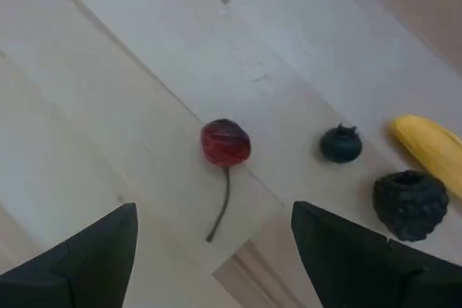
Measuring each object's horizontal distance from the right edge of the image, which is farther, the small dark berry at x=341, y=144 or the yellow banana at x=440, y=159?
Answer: the small dark berry
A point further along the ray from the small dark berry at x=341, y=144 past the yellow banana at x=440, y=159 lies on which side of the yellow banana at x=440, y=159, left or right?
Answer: right
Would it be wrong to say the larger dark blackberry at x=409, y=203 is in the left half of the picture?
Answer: yes
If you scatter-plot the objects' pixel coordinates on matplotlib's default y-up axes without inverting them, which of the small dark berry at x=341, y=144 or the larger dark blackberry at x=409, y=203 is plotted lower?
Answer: the small dark berry
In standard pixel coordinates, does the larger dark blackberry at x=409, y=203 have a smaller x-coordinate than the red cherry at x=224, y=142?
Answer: no
